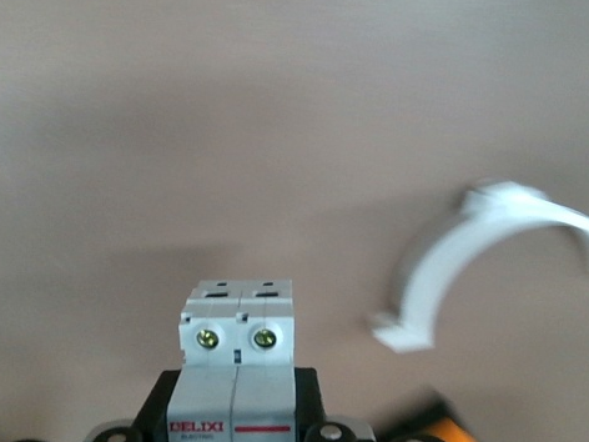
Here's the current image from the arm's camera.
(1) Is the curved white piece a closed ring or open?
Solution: It looks like an open arc, though its right side runs out of view.
(2) Find the distance between the point at (125, 358) and the camera. A rough figure will do.
Solution: 11 in.
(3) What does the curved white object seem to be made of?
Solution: White plastic
(4) How far away from the viewer does the breaker seen at (236, 378) sit? A rough figure will do.
Solution: 6 in.
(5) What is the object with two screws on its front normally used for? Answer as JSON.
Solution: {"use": "cutting off electrical current when a circuit is overloaded or shorted"}
(6) How far is the point at (144, 140) from the breaker seen at (236, 378)? A rough figure will do.
Solution: 6 in.
(7) Between the point at (491, 440) and the point at (335, 174), how far is it? A rough figure will do.
Solution: 8 in.
